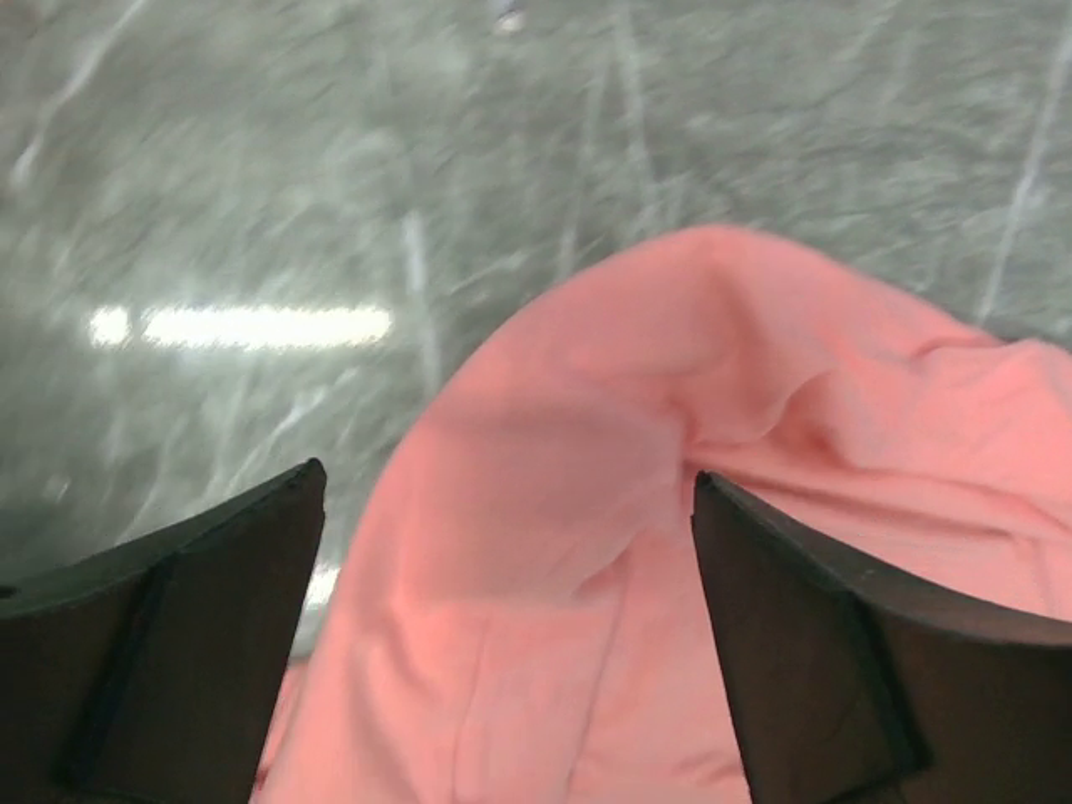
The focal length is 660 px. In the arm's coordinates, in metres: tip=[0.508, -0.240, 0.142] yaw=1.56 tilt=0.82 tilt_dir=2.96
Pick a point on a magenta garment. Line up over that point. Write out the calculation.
Magenta garment: pixel (515, 654)
Where the gripper would land: (472, 433)
Error right in the picture ≈ 0.018 m
Error up in the picture ≈ -0.091 m
Picture right, in the arm's axes = (cos(yaw), sin(yaw)) = (cos(1.56), sin(1.56)) = (0.011, 1.000)
Picture up, in the arm's axes = (-sin(yaw), cos(yaw)) = (-1.000, 0.011)
Move = error right × picture right + error up × picture up = 0.018 × (0.011, 1.000) + (-0.091) × (-1.000, 0.011) = (0.091, 0.017) m
Goal = tip + move = (0.508, -0.240) + (0.091, 0.017) = (0.599, -0.223) m
Distance to move = √(0.091² + 0.017²) = 0.093 m
Lined up before moving (within 0.02 m)? 0.093 ≥ 0.02, so no
